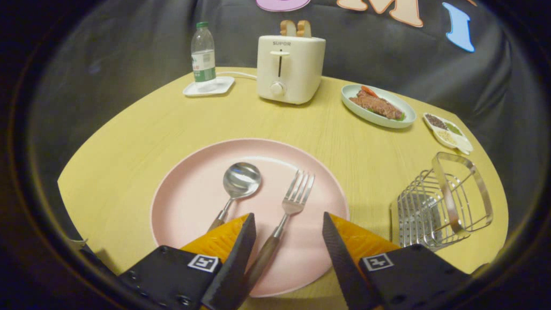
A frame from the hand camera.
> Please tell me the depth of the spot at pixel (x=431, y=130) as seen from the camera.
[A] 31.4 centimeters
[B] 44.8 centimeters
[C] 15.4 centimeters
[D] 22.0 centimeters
A
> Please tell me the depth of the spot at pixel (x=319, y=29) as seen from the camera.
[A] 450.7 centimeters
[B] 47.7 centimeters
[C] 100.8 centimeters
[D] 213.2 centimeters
B
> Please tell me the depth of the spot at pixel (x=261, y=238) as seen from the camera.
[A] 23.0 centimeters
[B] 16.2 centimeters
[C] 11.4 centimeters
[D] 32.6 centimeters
B
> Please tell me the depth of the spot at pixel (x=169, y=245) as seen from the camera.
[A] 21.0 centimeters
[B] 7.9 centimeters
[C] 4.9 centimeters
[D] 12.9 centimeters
D
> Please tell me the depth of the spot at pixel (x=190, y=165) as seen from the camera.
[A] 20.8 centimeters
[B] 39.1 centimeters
A
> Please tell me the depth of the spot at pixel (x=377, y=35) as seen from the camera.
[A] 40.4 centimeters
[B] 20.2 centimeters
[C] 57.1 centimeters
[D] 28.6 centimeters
A
